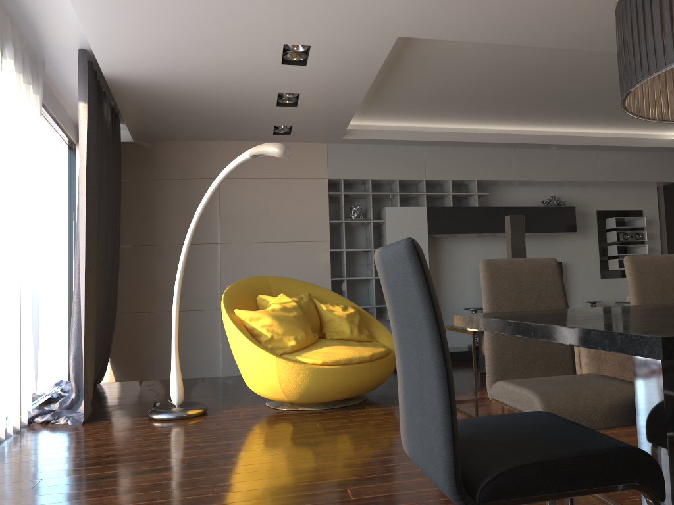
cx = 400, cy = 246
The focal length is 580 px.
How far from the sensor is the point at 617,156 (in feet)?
24.2

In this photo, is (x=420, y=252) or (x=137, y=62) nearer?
(x=420, y=252)

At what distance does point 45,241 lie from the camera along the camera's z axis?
4939 millimetres

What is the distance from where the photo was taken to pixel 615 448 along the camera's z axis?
1274 mm

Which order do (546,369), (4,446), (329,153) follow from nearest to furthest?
(546,369)
(4,446)
(329,153)

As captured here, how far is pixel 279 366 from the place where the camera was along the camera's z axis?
3.87 meters

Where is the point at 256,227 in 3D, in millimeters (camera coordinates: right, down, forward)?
(-1548, -203, 6213)

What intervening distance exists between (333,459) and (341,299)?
2.41 meters

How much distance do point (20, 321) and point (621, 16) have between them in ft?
13.5

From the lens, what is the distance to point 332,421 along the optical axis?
12.4 feet

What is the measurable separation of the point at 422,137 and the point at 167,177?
278 cm

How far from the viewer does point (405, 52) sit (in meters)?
4.52

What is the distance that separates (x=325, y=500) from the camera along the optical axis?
2.37 meters

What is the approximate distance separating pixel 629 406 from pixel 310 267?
471 cm

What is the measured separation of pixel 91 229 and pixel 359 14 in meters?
2.60

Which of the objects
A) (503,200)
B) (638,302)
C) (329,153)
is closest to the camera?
(638,302)

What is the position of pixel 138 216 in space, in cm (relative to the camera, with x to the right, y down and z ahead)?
(-274, -32, 606)

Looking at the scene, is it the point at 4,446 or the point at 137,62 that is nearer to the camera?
the point at 4,446

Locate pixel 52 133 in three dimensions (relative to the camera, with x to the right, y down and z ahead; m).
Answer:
(-3.14, -1.02, 5.22)

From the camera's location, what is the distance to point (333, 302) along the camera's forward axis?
520 centimetres

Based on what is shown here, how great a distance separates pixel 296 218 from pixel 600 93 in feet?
11.1

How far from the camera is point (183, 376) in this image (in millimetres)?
5980

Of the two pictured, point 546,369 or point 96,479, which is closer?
point 546,369
